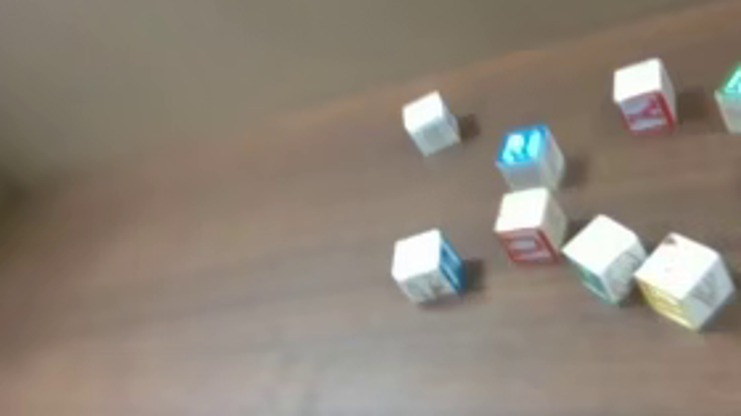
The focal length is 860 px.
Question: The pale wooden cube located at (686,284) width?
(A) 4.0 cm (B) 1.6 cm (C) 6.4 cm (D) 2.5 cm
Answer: A

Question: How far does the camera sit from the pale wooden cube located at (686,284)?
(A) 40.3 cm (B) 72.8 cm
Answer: A

